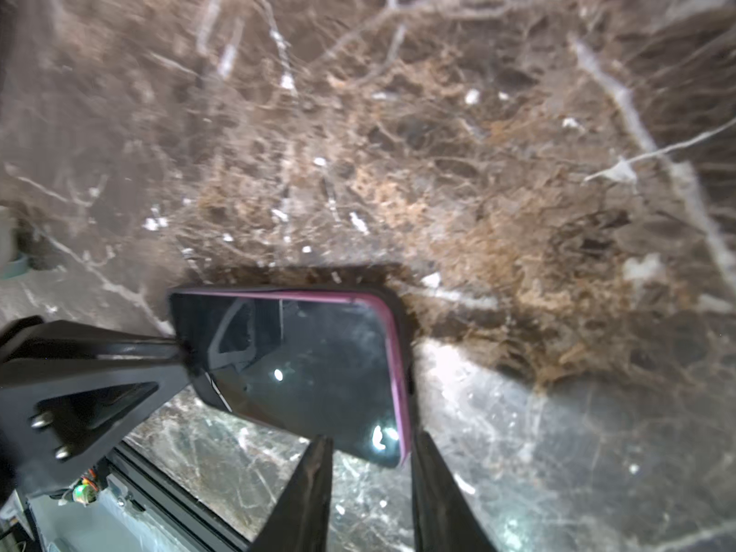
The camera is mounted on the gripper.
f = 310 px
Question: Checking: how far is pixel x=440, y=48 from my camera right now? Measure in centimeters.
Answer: Around 9.6 centimeters.

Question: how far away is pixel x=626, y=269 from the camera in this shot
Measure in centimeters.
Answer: Around 8.8 centimeters.

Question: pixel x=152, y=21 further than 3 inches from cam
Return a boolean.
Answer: True

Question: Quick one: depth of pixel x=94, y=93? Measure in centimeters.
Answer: Around 18.6 centimeters.

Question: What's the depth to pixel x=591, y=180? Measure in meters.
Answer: Around 0.087 meters.

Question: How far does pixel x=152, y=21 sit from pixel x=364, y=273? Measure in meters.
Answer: Around 0.154 meters.

